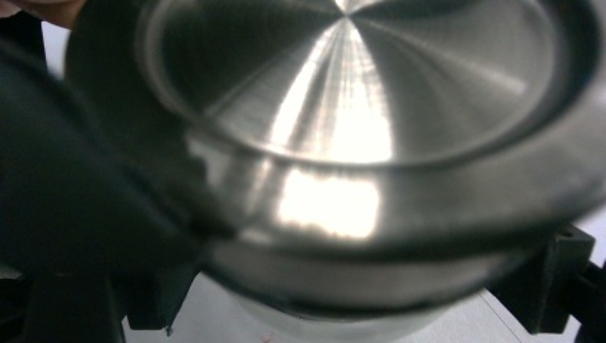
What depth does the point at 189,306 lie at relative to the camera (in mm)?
167

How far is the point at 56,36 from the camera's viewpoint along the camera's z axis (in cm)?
32.5

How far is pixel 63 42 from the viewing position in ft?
1.04

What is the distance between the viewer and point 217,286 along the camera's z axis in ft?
0.57

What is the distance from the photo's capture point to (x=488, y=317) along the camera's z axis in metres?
0.15

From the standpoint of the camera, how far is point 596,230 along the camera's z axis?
17.6cm
